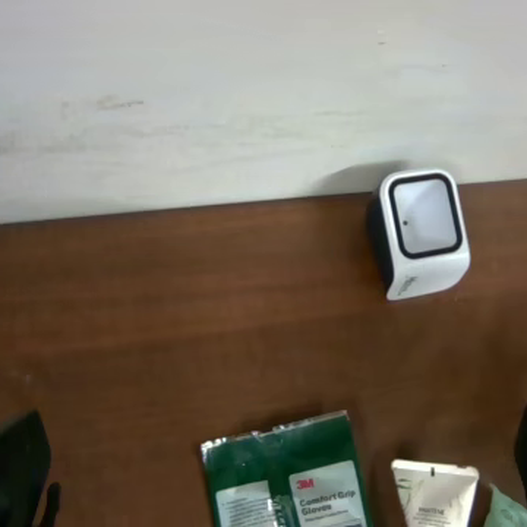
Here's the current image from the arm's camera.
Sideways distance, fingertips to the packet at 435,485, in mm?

Right by 136 millimetres

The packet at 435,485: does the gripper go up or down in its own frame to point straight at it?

Down

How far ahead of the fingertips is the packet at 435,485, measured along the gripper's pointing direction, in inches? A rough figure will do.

Approximately 9 inches

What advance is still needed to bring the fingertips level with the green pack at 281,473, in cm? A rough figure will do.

Approximately 24 centimetres

